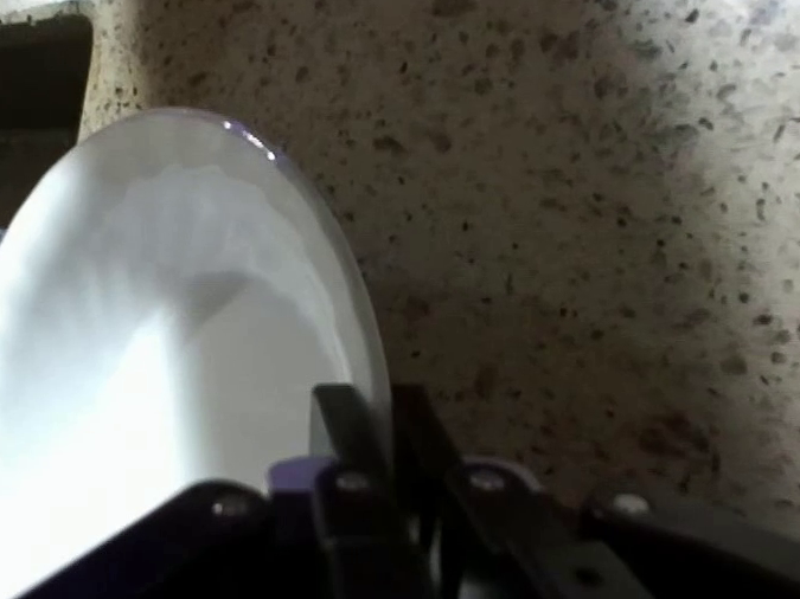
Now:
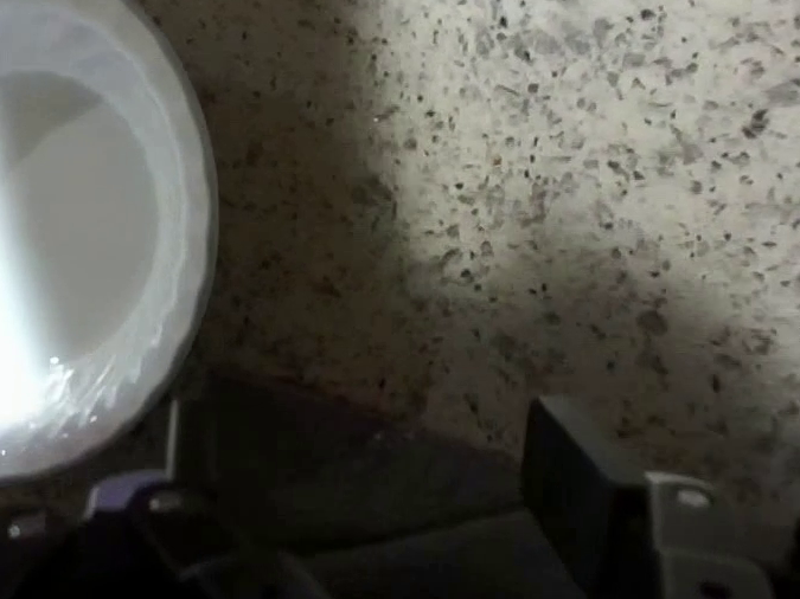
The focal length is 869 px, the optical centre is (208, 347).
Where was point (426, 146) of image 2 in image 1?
[761, 369]
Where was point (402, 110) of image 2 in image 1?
[714, 316]
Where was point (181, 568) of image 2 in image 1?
on the gripper
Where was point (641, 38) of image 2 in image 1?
out of view
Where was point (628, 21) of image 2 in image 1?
out of view
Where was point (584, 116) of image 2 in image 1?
out of view
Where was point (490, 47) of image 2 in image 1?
out of view
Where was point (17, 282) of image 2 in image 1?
hidden
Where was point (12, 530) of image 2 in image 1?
on the gripper
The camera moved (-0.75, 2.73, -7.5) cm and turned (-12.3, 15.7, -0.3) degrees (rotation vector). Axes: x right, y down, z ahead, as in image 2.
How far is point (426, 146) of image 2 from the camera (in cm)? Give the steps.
Match in image 1: (761, 369)
Lens distortion: small
Corrected for the turn = (761, 369) rotated by (12.3, -15.7, 0.3) degrees = (476, 190)
Shift in x = 476 − 426 = 50 px
Pixels from centre = 476 − 208 = 268 px
Depth = (focal length × move right − pixels from centre × move ahead) / shift = (869 × (-0.75) − 268 × (-7.5)) / 50 = (-651.75 − (-2010)) / 50 = 1358.25 / 50 = 27.2 cm
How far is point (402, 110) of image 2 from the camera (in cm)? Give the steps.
Match in image 1: (714, 316)
Lens distortion: small
Corrected for the turn = (714, 316) rotated by (12.3, -15.7, 0.3) degrees = (442, 140)
Shift in x = 442 − 402 = 40 px
Pixels from centre = 442 − 208 = 234 px
Depth = (focal length × move right − pixels from centre × move ahead) / shift = (869 × (-0.75) − 234 × (-7.5)) / 40 = (-651.75 − (-1755)) / 40 = 1103.25 / 40 = 27.6 cm
